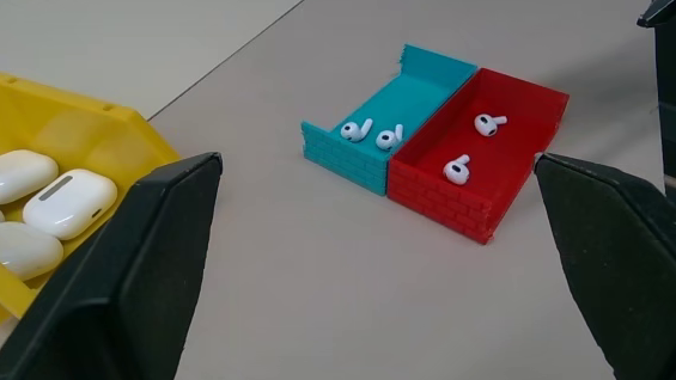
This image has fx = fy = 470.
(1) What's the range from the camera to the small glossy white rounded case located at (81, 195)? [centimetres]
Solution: roughly 28.7 centimetres
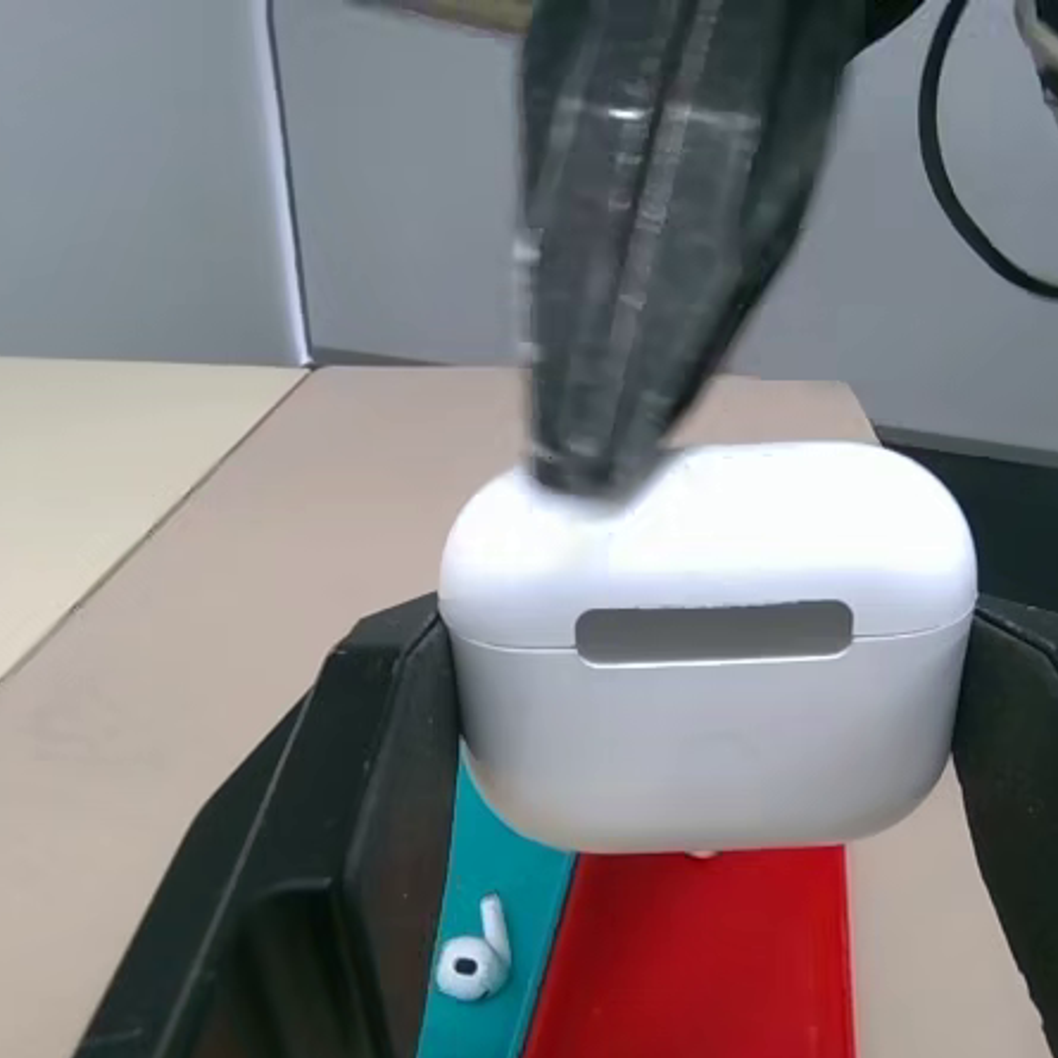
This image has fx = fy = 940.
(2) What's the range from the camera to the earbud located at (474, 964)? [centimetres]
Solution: roughly 23.7 centimetres
